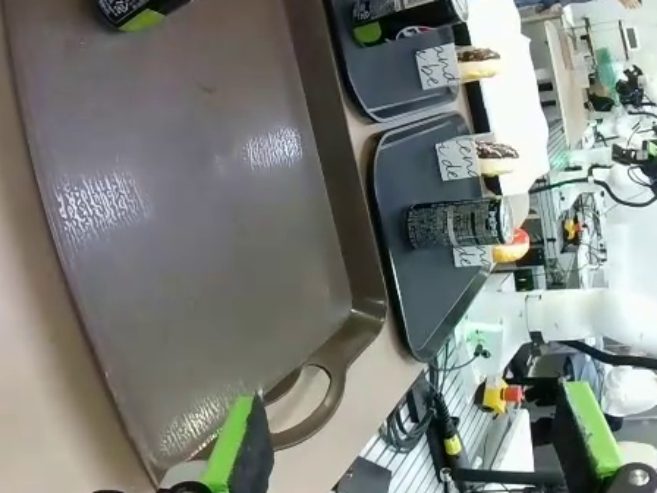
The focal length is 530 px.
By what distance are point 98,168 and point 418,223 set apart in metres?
0.377

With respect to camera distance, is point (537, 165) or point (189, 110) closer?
point (189, 110)

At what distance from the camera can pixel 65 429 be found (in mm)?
242

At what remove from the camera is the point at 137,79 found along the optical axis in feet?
0.958

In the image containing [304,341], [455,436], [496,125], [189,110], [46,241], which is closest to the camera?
[46,241]

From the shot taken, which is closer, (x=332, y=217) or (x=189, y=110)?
(x=189, y=110)

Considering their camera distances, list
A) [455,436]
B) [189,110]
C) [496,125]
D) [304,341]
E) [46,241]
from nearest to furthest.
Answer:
[46,241]
[189,110]
[304,341]
[496,125]
[455,436]

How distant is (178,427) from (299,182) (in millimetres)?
213

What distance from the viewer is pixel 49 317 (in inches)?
9.52

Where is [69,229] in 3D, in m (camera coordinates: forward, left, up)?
(0.255, 0.135, 0.009)

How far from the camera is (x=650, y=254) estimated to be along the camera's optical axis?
281.9 cm

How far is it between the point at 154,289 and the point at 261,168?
0.427 ft

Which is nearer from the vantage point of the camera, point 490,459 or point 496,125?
point 496,125

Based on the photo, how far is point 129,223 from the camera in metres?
0.287

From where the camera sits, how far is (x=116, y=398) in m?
0.265

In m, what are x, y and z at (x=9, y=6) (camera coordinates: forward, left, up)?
(0.219, 0.167, 0.121)

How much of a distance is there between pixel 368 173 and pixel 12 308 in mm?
369

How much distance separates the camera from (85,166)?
263 mm

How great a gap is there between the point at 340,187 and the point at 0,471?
0.347 m

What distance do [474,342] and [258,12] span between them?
91.4cm

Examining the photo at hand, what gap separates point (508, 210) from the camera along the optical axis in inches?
20.98

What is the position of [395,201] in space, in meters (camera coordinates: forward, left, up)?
(0.565, -0.071, 0.048)

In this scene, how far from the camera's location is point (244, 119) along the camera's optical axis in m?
0.371
